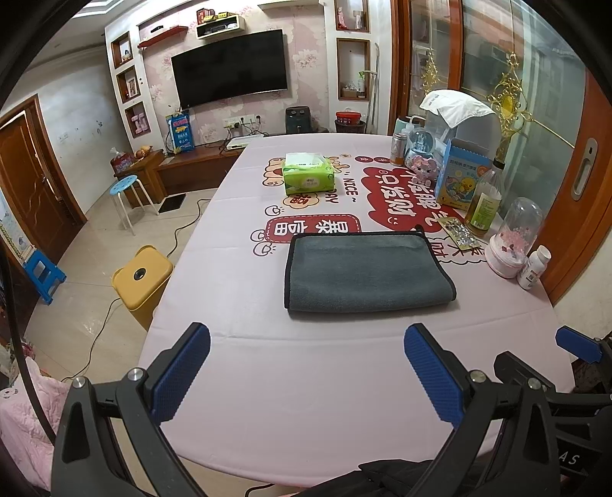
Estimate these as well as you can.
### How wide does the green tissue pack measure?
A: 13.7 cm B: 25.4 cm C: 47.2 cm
A: 13.7 cm

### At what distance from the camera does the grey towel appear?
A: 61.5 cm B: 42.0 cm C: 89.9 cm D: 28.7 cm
B: 42.0 cm

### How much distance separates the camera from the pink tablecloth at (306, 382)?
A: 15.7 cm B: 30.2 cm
B: 30.2 cm

